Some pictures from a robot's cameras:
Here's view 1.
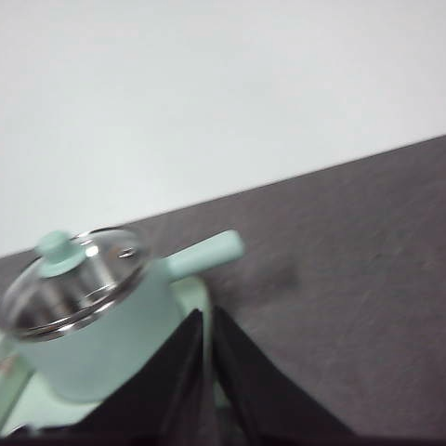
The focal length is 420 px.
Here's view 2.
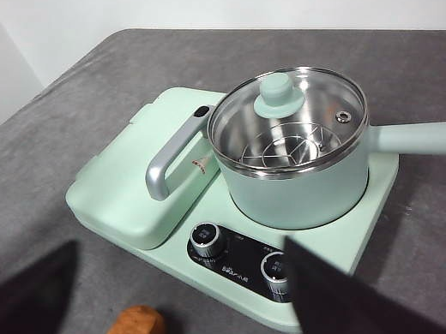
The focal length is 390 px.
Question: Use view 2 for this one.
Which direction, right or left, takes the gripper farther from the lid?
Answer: left

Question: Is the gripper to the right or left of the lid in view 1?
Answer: right

